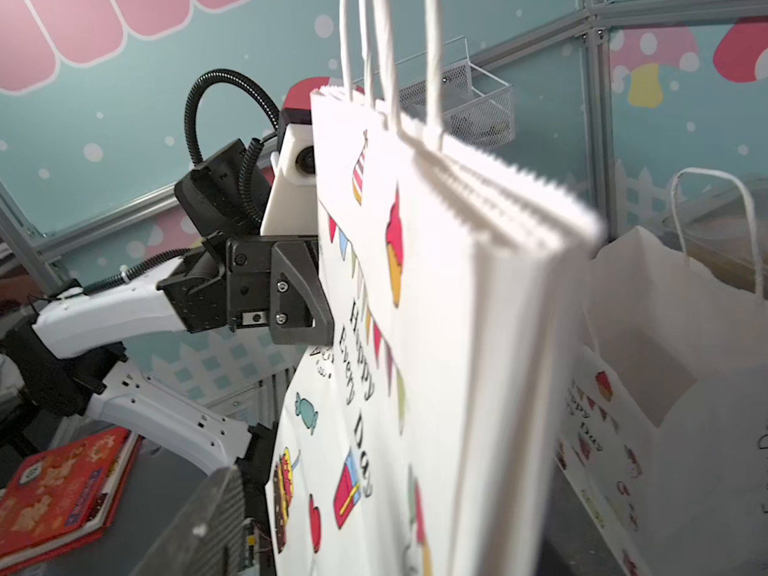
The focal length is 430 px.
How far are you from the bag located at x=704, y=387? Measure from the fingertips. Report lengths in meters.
0.333
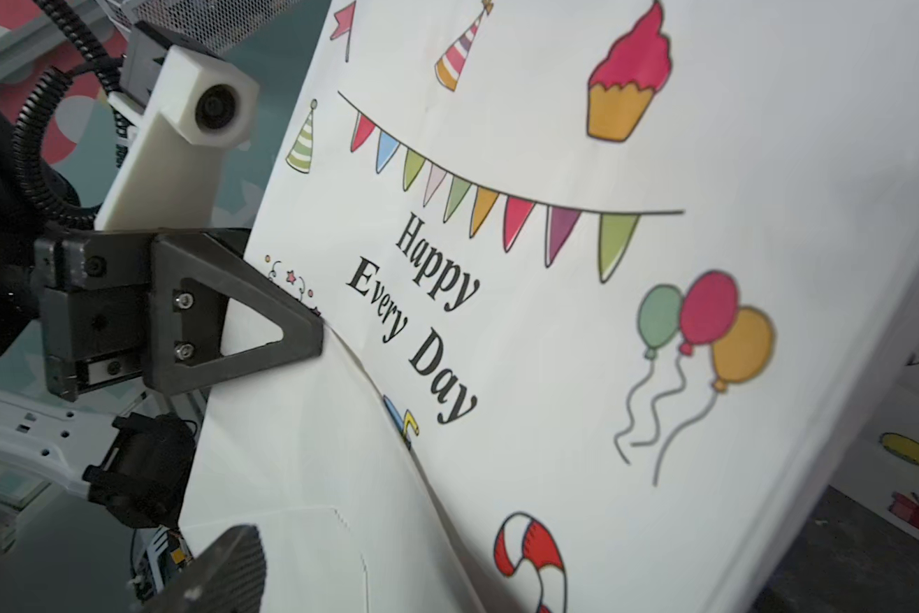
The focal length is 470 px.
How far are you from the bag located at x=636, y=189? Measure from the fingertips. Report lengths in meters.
0.078
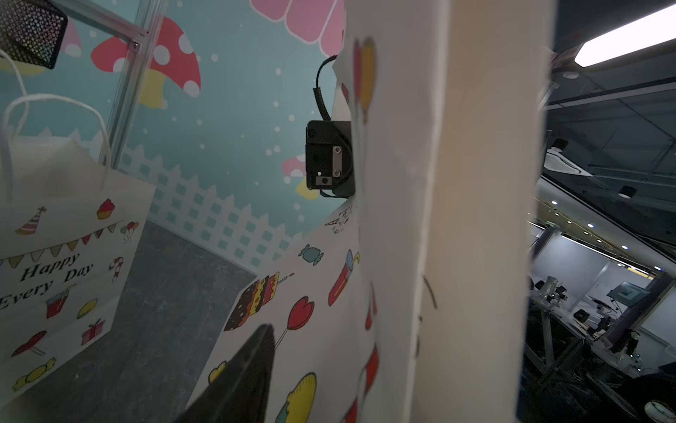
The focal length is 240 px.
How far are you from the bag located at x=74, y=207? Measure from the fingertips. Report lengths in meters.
0.343
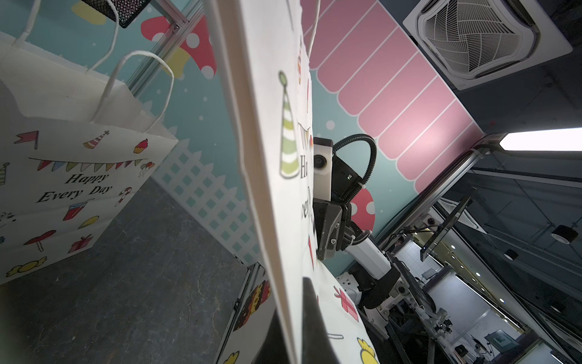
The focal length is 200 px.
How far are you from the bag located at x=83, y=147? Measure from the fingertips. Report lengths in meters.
0.295
